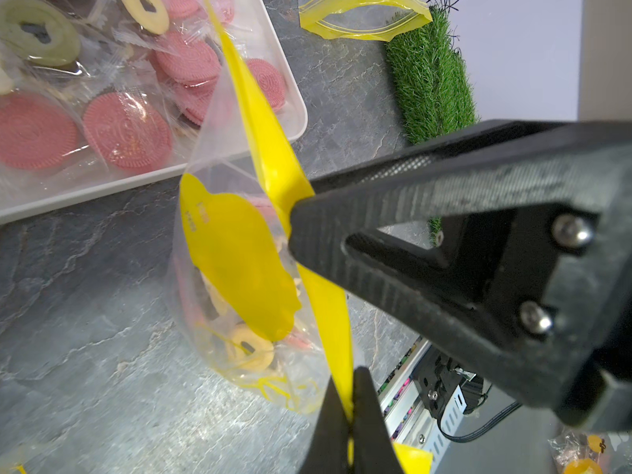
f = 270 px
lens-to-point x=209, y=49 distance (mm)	220
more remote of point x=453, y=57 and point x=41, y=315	point x=453, y=57
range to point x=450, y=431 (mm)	345
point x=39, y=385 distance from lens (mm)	174
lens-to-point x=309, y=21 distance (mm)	301
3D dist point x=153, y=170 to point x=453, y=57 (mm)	387
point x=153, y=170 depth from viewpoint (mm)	197
